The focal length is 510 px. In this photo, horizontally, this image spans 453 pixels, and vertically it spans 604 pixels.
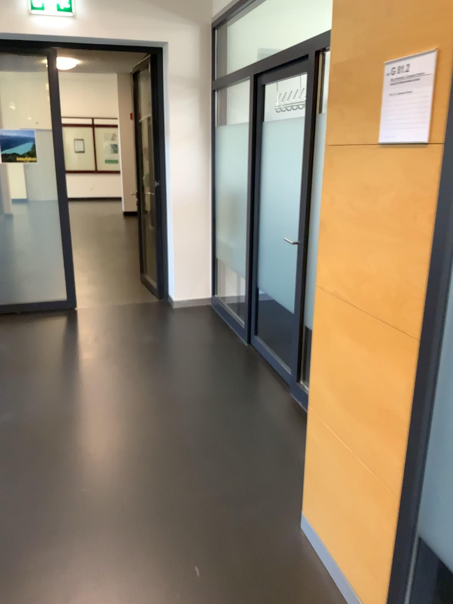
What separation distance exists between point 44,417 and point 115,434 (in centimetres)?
49

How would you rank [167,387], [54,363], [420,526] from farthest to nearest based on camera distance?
[54,363]
[167,387]
[420,526]

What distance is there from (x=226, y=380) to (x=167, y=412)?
60 cm

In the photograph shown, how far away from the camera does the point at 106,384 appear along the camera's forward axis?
3461 mm

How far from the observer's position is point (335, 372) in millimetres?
1784

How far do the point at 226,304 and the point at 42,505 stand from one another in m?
2.93

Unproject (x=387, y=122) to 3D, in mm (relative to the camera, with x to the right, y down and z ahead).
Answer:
(437, -468, 1373)

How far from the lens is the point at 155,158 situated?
4895 mm

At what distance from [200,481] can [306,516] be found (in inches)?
22.8

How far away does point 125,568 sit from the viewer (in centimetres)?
195

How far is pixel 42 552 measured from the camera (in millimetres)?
2023

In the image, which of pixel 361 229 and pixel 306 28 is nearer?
pixel 361 229

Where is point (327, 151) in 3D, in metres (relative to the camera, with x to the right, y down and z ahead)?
(0.34, -0.48, 1.69)

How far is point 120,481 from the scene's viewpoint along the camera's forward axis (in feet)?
8.08

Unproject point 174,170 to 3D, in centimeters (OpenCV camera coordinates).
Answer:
(-49, -120, 486)

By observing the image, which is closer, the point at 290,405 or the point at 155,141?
the point at 290,405

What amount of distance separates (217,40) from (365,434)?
13.6ft

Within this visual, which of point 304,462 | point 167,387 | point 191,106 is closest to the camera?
point 304,462

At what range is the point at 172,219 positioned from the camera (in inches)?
192

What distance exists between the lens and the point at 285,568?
1966 mm

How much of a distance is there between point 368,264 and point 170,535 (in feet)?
4.64

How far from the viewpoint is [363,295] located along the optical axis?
1572 millimetres

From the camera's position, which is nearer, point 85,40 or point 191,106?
point 85,40
